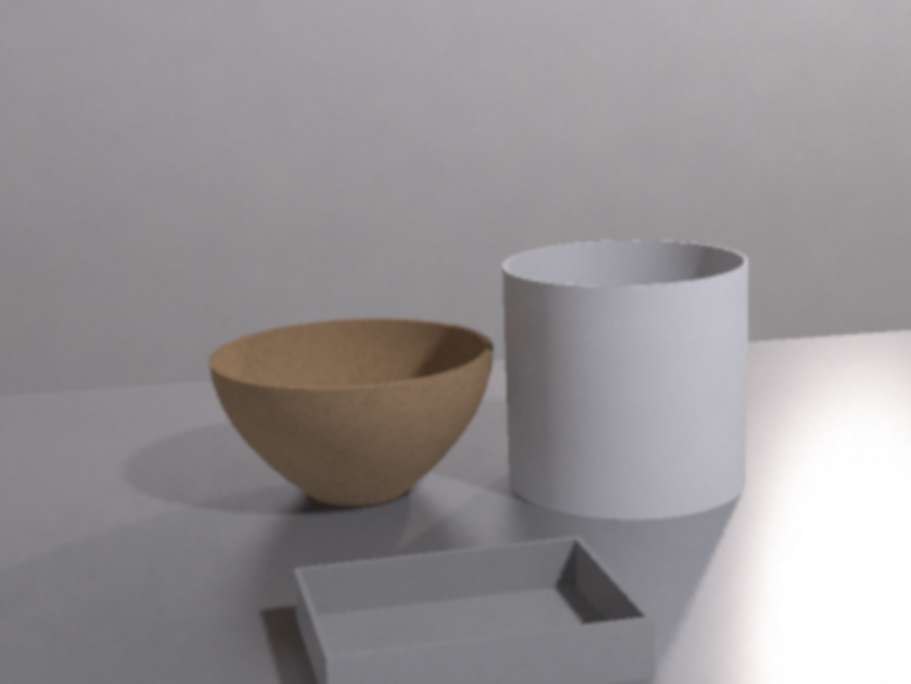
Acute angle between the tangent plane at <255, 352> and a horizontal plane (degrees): 81
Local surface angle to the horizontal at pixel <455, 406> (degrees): 71
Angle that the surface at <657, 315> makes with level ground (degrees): 90
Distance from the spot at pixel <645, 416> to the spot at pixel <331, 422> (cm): 10.6
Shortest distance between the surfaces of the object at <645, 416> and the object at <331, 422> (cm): 0.4
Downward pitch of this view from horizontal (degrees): 14
